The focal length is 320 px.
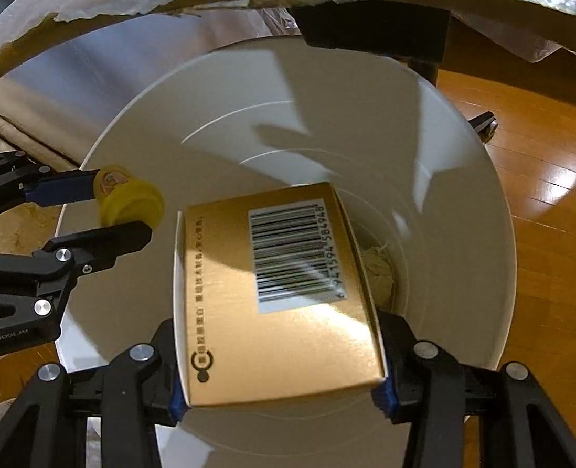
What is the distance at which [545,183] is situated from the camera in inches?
28.88

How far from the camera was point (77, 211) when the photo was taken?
0.637 feet

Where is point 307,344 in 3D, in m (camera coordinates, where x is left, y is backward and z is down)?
(-0.004, -0.068, 0.024)

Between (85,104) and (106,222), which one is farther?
(85,104)

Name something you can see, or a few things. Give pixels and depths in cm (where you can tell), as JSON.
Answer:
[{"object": "wooden floor", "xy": [557, 195], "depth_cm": 71.3}, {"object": "gold box", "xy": [284, 306]}]

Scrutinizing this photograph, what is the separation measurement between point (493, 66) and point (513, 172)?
1.342ft

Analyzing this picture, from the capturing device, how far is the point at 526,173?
761 mm

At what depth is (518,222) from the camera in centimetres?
73.7

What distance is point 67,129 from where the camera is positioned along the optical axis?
572 mm

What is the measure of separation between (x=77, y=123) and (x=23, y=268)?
0.66 m

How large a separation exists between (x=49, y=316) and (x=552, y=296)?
3.256ft

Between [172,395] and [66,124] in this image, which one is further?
[66,124]

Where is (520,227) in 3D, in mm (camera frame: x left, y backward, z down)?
(-647, -732, -5)

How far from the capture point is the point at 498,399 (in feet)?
0.19

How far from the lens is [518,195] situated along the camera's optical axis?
0.76 m

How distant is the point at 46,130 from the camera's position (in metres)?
0.53

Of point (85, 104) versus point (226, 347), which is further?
point (85, 104)

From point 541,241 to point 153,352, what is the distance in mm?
973
